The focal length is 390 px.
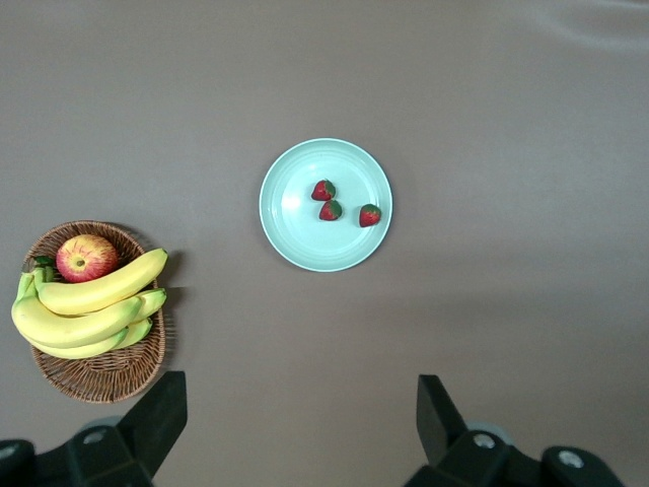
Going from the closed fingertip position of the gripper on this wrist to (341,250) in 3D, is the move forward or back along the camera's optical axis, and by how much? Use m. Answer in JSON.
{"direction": "forward", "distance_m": 0.443}

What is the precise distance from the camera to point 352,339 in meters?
0.626

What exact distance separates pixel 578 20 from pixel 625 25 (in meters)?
0.072

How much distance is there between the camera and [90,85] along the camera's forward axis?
0.592 meters

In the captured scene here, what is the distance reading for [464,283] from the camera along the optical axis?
624 millimetres

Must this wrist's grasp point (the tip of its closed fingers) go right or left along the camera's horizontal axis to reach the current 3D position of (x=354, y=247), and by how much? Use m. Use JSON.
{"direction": "right", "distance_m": 0.051}

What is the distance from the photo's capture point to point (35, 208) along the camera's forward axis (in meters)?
0.603

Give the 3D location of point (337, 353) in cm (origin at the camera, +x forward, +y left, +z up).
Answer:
(62.7, -1.5, -16.8)

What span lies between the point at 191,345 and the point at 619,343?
693 mm

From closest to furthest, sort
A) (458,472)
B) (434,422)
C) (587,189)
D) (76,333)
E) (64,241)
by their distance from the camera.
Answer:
(458,472)
(434,422)
(76,333)
(64,241)
(587,189)

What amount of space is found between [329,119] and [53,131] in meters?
0.422

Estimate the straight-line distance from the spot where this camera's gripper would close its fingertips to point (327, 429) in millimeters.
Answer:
525

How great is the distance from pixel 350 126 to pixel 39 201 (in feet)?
1.623

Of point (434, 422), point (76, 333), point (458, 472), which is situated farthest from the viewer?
point (76, 333)

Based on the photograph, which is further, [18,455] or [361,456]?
[361,456]

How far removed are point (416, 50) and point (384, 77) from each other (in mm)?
64

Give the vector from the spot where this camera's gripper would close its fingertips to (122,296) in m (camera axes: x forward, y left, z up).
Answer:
(0.372, 0.272, -0.005)

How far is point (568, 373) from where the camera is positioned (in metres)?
0.636

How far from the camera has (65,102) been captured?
59.3 cm

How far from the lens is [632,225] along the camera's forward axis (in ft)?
2.049

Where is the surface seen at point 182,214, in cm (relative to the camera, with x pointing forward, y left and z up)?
(60.8, 22.6, 5.2)

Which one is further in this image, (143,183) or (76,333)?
(143,183)

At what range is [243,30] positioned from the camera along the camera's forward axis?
1.945ft

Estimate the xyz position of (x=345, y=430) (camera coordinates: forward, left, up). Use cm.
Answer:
(63.6, -2.9, -29.7)

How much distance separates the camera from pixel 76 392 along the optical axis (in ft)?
1.951

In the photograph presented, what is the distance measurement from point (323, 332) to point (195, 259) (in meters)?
0.232

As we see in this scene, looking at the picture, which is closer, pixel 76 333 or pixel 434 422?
pixel 434 422
